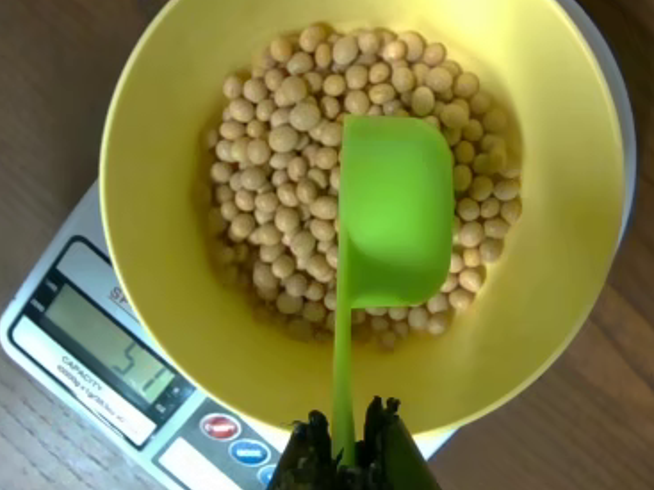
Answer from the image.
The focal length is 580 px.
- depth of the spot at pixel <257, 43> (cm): 15.7
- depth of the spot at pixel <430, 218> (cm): 11.5
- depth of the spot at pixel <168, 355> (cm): 13.9
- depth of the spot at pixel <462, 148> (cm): 16.2
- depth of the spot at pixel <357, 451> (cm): 8.3
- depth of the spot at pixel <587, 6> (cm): 19.8
